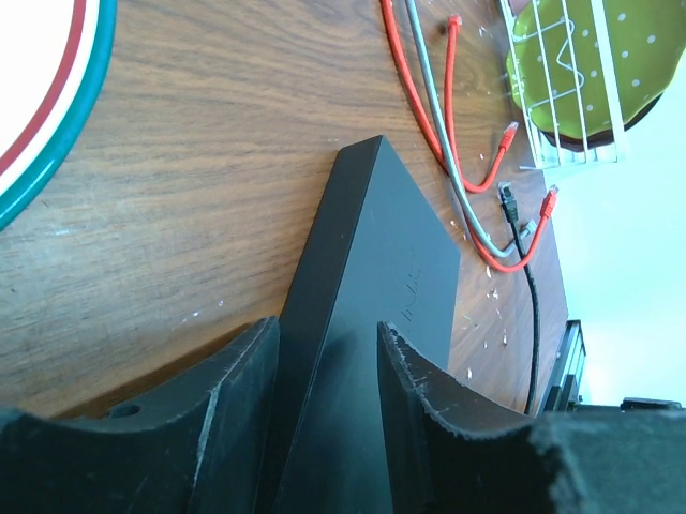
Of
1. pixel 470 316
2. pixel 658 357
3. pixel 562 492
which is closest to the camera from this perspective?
pixel 562 492

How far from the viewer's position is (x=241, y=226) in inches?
5.90

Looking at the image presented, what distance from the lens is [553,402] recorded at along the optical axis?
53.7 centimetres

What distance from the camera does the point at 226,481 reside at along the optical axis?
0.080 meters

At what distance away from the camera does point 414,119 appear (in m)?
0.290

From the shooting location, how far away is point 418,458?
0.061 metres

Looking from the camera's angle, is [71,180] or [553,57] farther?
[553,57]

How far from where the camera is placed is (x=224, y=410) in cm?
8.0

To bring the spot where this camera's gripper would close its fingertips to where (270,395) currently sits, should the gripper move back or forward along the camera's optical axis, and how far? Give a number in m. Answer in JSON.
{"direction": "back", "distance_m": 0.020}

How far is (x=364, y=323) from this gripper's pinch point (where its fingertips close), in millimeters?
21

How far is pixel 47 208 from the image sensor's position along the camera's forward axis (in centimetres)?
10.0

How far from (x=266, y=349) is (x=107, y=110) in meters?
0.080

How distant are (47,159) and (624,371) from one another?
0.929 meters

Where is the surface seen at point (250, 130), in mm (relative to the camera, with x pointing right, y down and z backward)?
(-38, -50, -159)

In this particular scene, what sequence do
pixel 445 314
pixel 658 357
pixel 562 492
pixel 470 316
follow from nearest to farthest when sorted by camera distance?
1. pixel 562 492
2. pixel 445 314
3. pixel 470 316
4. pixel 658 357

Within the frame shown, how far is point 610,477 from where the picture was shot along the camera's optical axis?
0.031 metres

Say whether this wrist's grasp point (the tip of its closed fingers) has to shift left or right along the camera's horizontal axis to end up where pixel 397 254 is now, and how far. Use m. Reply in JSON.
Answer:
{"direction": "right", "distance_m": 0.030}

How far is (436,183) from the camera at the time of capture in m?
0.306

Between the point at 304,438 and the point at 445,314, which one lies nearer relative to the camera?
the point at 304,438

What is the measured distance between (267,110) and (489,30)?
46.8 centimetres

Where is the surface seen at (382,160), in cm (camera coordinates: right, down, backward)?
(1.5, -4.5, -18.9)

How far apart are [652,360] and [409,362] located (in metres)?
0.849

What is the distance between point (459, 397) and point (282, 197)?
11.4 centimetres

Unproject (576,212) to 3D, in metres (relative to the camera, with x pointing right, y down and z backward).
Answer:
(0.413, -0.087, -0.757)

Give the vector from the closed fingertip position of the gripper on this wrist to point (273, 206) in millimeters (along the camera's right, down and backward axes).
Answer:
(-22, -46, -16)

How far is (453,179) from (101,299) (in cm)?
25.8

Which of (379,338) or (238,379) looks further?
(379,338)
